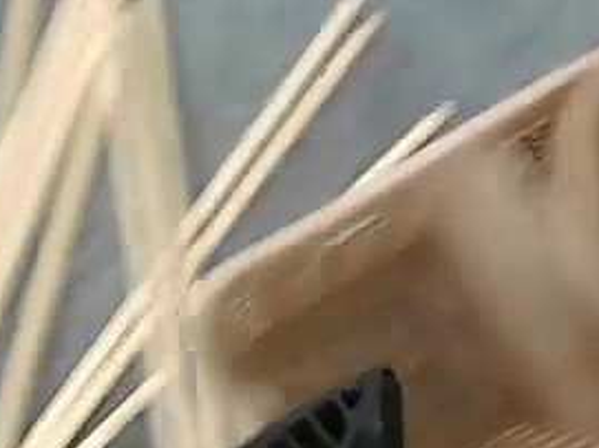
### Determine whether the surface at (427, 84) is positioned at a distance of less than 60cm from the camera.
Yes.

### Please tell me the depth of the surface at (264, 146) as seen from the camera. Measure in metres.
Approx. 0.345m.

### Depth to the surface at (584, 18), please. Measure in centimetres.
Approx. 36.2cm.

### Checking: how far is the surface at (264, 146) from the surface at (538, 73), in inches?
Approx. 4.0in.

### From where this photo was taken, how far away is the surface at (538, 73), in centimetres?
Approx. 35.5cm.

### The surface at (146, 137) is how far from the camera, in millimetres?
Approx. 343mm.

